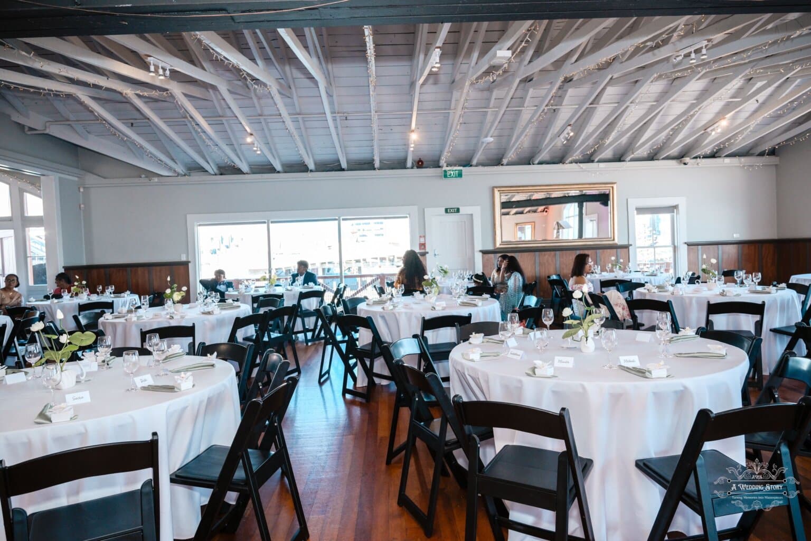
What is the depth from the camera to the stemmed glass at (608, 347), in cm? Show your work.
Edges: (607, 328), (610, 369)
True size across the line of sight ≈ 21.8 cm
Apparent size = √((610 - 607)² + (369 - 328)²) = 41 px
Focal length ≈ 490 px
Depth = focal length · true size / apparent size = 490 · 21.8 / 41 = 260.5 cm
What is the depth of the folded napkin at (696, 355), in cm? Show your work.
Edges: (673, 354), (726, 355)
True size across the line of sight ≈ 28.2 cm
Apparent size = √((726 - 673)² + (355 - 354)²) = 53 px
Depth = focal length · true size / apparent size = 490 · 28.2 / 53 = 260.7 cm
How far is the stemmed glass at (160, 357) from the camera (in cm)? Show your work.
Edges: (160, 339), (158, 376)
True size across the line of sight ≈ 20.7 cm
Apparent size = √((160 - 158)² + (376 - 339)²) = 37 px
Depth = focal length · true size / apparent size = 490 · 20.7 / 37 = 274.1 cm
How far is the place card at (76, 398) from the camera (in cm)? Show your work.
Edges: (65, 400), (90, 396)
True size across the line of sight ≈ 12.2 cm
Apparent size = √((90 - 65)² + (400 - 396)²) = 25 px
Depth = focal length · true size / apparent size = 490 · 12.2 / 25 = 239.1 cm
